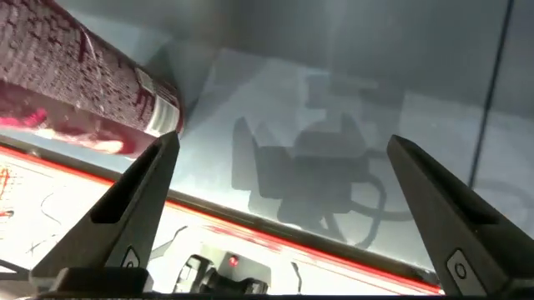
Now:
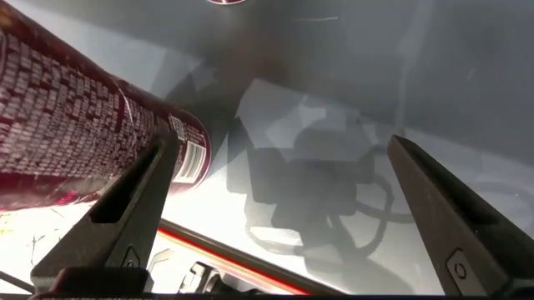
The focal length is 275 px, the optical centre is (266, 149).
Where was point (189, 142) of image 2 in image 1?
[159, 97]
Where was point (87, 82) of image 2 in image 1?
[47, 10]
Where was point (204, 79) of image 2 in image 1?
[172, 47]
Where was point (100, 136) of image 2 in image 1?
[63, 60]
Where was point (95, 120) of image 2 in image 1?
[57, 44]
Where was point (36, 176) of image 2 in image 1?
[5, 82]
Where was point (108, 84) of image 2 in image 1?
[69, 20]
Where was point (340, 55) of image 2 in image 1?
[292, 16]
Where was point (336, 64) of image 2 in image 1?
[289, 24]
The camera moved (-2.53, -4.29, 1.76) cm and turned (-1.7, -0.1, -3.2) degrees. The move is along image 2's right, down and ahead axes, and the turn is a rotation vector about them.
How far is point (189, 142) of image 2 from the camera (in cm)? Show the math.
In image 1: (159, 97)
Lens distortion: small
Without the rotation = (159, 97) rotated by (1.7, 0.1, 3.2) degrees = (162, 83)
Shift in y = 83 − 142 = -59 px
Pixels from centre = 83 − 149 = -66 px
Depth = (focal length × move down − pixels from centre × move ahead) / shift = (275 × (-4.29) − (-66) × 1.76) / (-59) = (-1179.75 − (-116.16)) / (-59) = -1063.59 / (-59) = 18.0 cm
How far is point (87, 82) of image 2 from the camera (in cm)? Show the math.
In image 1: (47, 10)
Lens distortion: small
Without the rotation = (47, 10) rotated by (1.7, 0.1, 3.2) degrees = (53, -12)
Shift in y = -12 − 82 = -94 px
Pixels from centre = -12 − 149 = -161 px
Depth = (focal length × move down − pixels from centre × move ahead) / shift = (275 × (-4.29) − (-161) × 1.76) / (-94) = (-1179.75 − (-283.36)) / (-94) = -896.39 / (-94) = 9.5 cm
